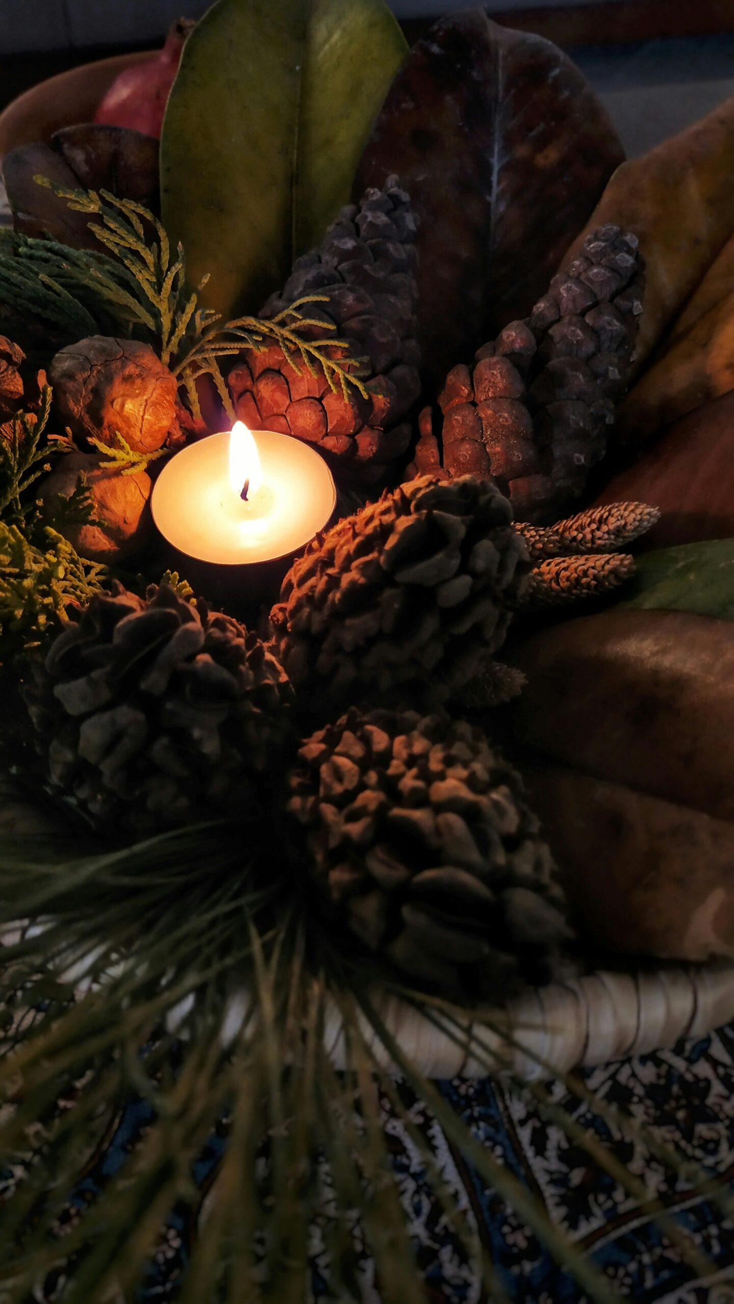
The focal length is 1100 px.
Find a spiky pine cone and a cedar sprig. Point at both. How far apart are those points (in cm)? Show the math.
Spiky pine cone: pixel (357, 318), depth ≈ 23.5 cm
Cedar sprig: pixel (159, 300), depth ≈ 22.4 cm
Offset in the image plane ≈ 4.0 cm
Depth offset = 23.5 - 22.4 = 1.1 cm
Distance = √(offset in the image plane² + depth offset²) = √(4.0² + 1.1²) = 4.1 cm
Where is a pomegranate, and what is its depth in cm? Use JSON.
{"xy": [145, 87], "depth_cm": 30.8}
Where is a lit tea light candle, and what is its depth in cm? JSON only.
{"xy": [243, 498], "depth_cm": 23.7}
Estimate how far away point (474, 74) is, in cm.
27.2
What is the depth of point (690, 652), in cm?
19.5
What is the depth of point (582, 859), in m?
0.188
